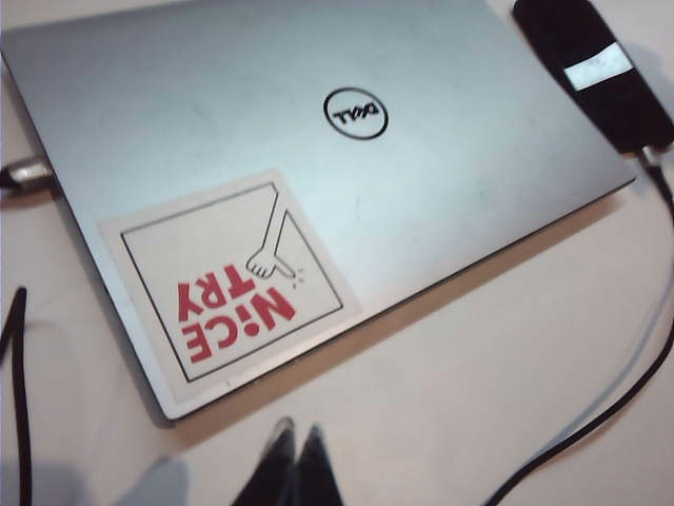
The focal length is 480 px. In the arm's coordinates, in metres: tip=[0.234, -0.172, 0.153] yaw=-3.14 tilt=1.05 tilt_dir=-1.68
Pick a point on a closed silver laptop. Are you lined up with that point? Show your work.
Closed silver laptop: at (316, 158)
Going straight down, the gripper lands at: (265, 491)
Gap right in the image ≈ 0.009 m
Gap up in the image ≈ 0.166 m
Image right, in the arm's axes = (cos(yaw), sin(yaw)) = (cos(-3.14), sin(-3.14)) = (-1.000, -0.002)
Image up, in the arm's axes = (-sin(yaw), cos(yaw)) = (0.002, -1.000)
Move = gap right × image right + gap up × image up = 0.009 × (-1.000, -0.002) + 0.166 × (0.002, -1.000) = (-0.009, -0.166) m
Goal = tip + move = (0.234, -0.172) + (-0.009, -0.166) = (0.225, -0.338) m
Distance to move = √((-0.009)² + (-0.166)²) = 0.166 m
Lined up (within 0.02 m)? 0.166 ≥ 0.02, so no
